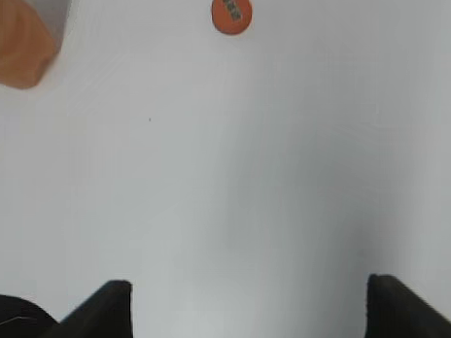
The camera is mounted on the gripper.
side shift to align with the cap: Left: 0.9cm.
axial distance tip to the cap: 28.0cm.
